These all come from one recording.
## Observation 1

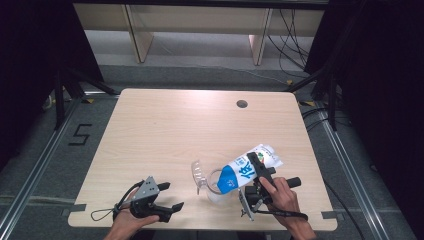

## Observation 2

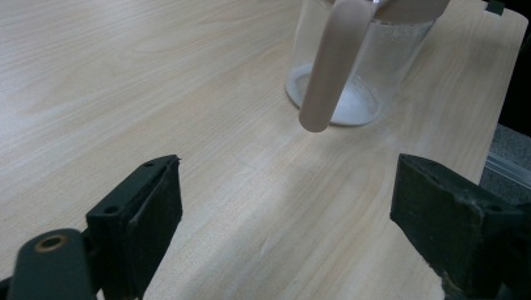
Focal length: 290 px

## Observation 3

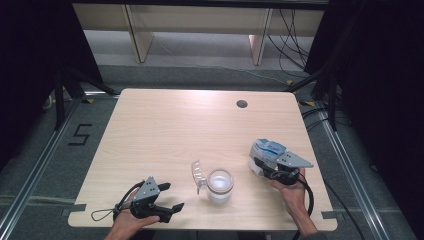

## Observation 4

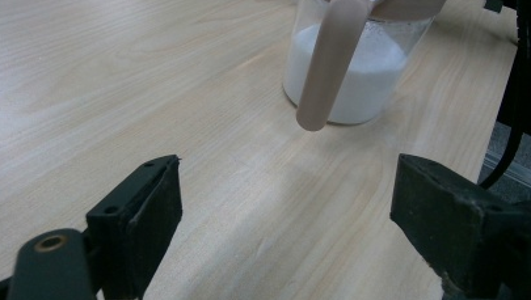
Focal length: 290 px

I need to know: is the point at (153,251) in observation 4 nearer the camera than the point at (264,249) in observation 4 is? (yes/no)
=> yes
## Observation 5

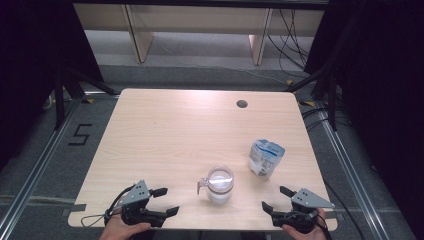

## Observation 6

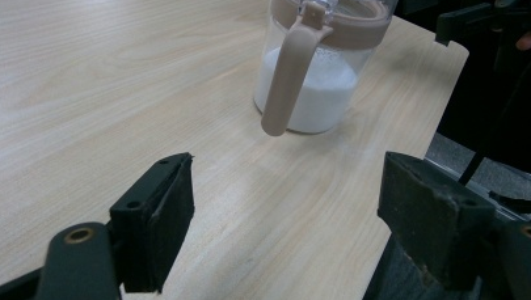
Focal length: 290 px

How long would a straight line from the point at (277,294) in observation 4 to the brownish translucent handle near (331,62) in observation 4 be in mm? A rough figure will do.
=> Estimated: 107 mm.
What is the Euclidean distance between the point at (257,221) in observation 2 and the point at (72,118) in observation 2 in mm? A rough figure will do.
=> That's roughly 132 mm.
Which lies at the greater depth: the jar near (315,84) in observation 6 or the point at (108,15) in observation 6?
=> My answer is the point at (108,15) in observation 6.
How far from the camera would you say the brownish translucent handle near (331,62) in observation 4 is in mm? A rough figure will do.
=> 132 mm.
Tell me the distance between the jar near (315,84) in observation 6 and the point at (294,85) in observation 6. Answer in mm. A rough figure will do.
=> Just about 37 mm.
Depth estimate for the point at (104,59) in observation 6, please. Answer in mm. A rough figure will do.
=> The depth is 243 mm.
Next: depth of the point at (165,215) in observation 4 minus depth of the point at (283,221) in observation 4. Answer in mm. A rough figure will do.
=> That's about -64 mm.
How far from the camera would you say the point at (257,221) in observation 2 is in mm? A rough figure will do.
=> About 147 mm from the camera.
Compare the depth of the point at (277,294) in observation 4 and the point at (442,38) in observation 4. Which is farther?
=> The more distant is the point at (442,38) in observation 4.
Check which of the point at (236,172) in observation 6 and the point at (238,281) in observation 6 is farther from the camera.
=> The point at (236,172) in observation 6 is farther.
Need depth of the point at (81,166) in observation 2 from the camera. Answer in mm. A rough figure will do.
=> It's 154 mm away.
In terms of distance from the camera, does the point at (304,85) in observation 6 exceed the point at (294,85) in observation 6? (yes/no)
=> yes
